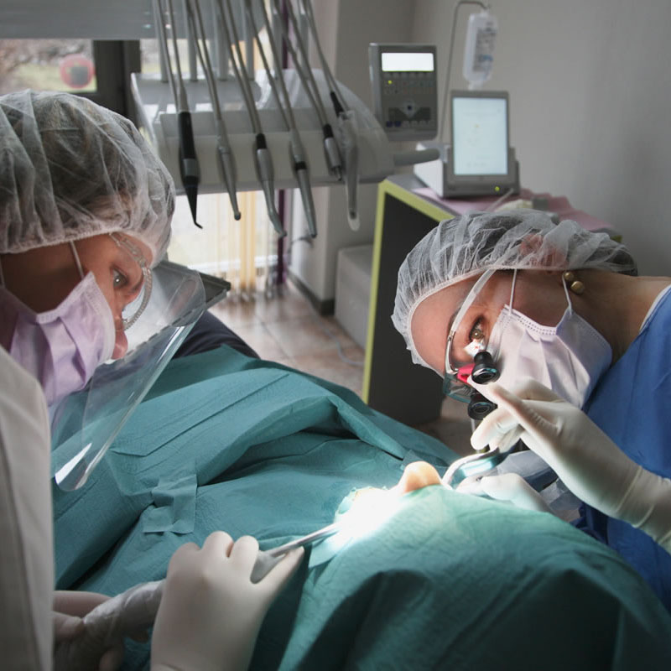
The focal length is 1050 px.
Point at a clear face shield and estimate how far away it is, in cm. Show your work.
Position in the image: (125, 372)
Endpoints: (56, 481), (189, 270)
Apparent size = √((189 − 56)² + (481 − 270)²) = 249 px
Physical size ≈ 28.2 cm
Distance from the camera = focal length × physical size ÷ apparent size = 1050 × 28.2 ÷ 249 = 118.9 cm
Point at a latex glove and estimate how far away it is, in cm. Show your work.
Position in the image: (505, 491)
Endpoints: (462, 480), (548, 506)
Apparent size = √((548 − 462)² + (506 − 480)²) = 90 px
Physical size ≈ 9.6 cm
Distance from the camera = focal length × physical size ÷ apparent size = 1050 × 9.6 ÷ 90 = 112.0 cm
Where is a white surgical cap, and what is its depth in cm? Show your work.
Position in the image: (497, 253)
Endpoints: (398, 277), (606, 233)
Apparent size = √((606 − 398)² + (277 − 233)²) = 213 px
Physical size ≈ 24.0 cm
Distance from the camera = focal length × physical size ÷ apparent size = 1050 × 24.0 ÷ 213 = 118.3 cm
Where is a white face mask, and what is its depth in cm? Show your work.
Position in the image: (549, 352)
Endpoints: (492, 334), (606, 369)
Apparent size = √((606 − 492)² + (369 − 334)²) = 119 px
Physical size ≈ 13.2 cm
Distance from the camera = focal length × physical size ÷ apparent size = 1050 × 13.2 ÷ 119 = 116.5 cm
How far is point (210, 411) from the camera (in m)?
1.31
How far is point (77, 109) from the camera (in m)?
1.01
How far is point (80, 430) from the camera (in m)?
1.17
